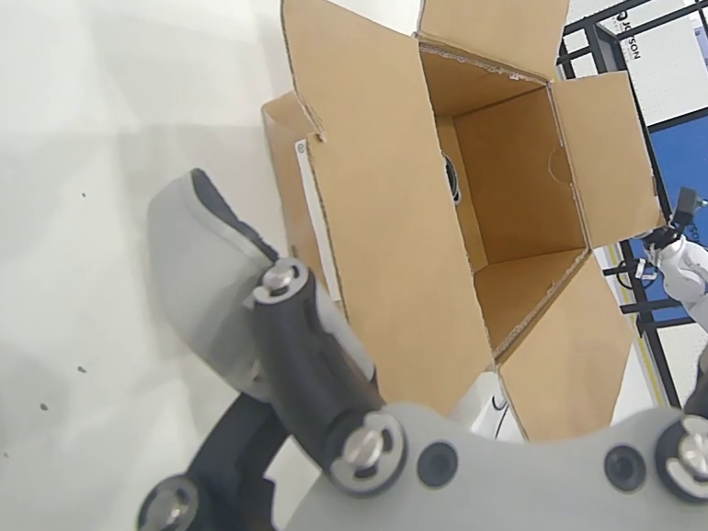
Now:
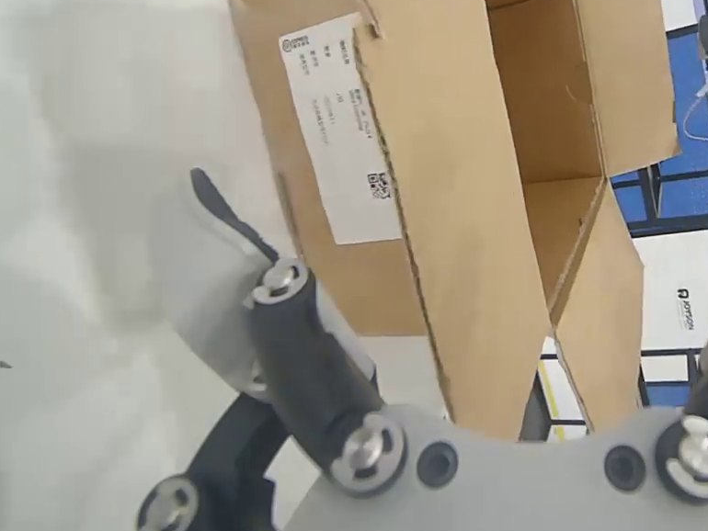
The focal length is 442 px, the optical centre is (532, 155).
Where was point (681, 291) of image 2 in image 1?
out of view
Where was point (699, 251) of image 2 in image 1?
out of view
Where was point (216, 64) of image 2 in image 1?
[251, 164]
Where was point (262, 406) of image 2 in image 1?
on the gripper
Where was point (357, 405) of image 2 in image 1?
on the gripper
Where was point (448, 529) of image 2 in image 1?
on the gripper
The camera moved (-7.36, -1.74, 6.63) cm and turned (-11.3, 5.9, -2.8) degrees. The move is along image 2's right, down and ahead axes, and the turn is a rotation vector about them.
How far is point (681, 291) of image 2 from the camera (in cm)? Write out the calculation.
Match in image 1: out of view, so can't triangulate
Depth ≈ 341.5 cm
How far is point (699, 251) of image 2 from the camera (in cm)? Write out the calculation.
Match in image 1: out of view, so can't triangulate
Depth ≈ 331.5 cm
